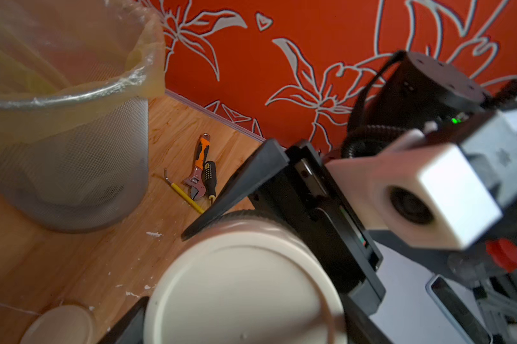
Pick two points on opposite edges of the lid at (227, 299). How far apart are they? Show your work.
True span ≈ 7.1 cm
Edge pixels: (150, 300), (339, 299)
Span in pixels = √((339 - 150)² + (300 - 299)²) = 189 px
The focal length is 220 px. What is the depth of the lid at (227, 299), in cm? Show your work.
Distance = focal length · true span / span in pixels = 220 · 7.1 / 189 = 8.3 cm
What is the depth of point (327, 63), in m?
0.550
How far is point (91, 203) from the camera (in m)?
0.390
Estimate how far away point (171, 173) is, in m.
0.513
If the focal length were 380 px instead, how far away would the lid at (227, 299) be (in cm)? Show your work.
Distance = focal length · true span / span in pixels = 380 · 7.1 / 189 = 14.3 cm
